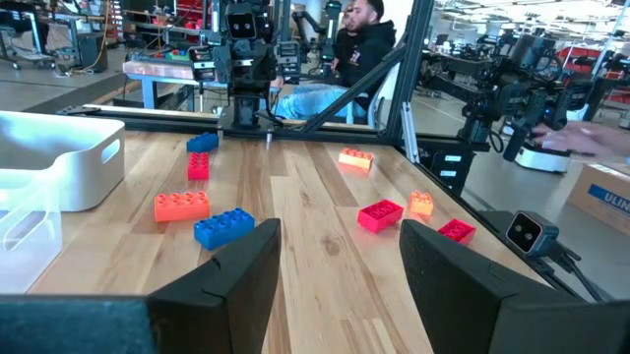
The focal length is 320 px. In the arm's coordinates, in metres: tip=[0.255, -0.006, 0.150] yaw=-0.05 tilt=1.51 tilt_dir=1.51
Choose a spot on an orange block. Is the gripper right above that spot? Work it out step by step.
Orange block: at (178, 206)
Where the gripper would land: below the picture
Offset right in the picture ≈ -0.167 m
Offset up in the picture ≈ 0.259 m
Picture right, in the arm's axes = (cos(yaw), sin(yaw)) = (cos(-0.05), sin(-0.05)) = (0.999, -0.050)
Picture up, in the arm's axes = (-sin(yaw), cos(yaw)) = (0.050, 0.999)
Move = offset right · picture right + offset up · picture up = -0.167 · (0.999, -0.050) + 0.259 · (0.050, 0.999) = (-0.154, 0.267) m
Target = tip + move = (0.255, -0.006) + (-0.154, 0.267) = (0.101, 0.261) m
Length of the move = √((-0.154)² + 0.267²) = 0.308 m
Lined up (within 0.02 m)? 0.308 ≥ 0.02, so no
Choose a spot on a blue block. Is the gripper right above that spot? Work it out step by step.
Blue block: at (226, 226)
Where the gripper would land: below the picture
Offset right in the picture ≈ -0.098 m
Offset up in the picture ≈ 0.224 m
Picture right, in the arm's axes = (cos(yaw), sin(yaw)) = (cos(-0.05), sin(-0.05)) = (0.999, -0.050)
Picture up, in the arm's axes = (-sin(yaw), cos(yaw)) = (0.050, 0.999)
Move = offset right · picture right + offset up · picture up = -0.098 · (0.999, -0.050) + 0.224 · (0.050, 0.999) = (-0.087, 0.229) m
Target = tip + move = (0.255, -0.006) + (-0.087, 0.229) = (0.168, 0.223) m
Length of the move = √((-0.087)² + 0.229²) = 0.245 m
Lined up (within 0.02 m)? 0.245 ≥ 0.02, so no
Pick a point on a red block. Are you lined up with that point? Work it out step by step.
Red block: at (381, 214)
Where the gripper would land: below the picture
Offset right in the picture ≈ 0.096 m
Offset up in the picture ≈ 0.290 m
Picture right, in the arm's axes = (cos(yaw), sin(yaw)) = (cos(-0.05), sin(-0.05)) = (0.999, -0.050)
Picture up, in the arm's axes = (-sin(yaw), cos(yaw)) = (0.050, 0.999)
Move = offset right · picture right + offset up · picture up = 0.096 · (0.999, -0.050) + 0.290 · (0.050, 0.999) = (0.110, 0.285) m
Target = tip + move = (0.255, -0.006) + (0.110, 0.285) = (0.365, 0.279) m
Length of the move = √(0.110² + 0.285²) = 0.305 m
Lined up (within 0.02 m)? 0.305 ≥ 0.02, so no
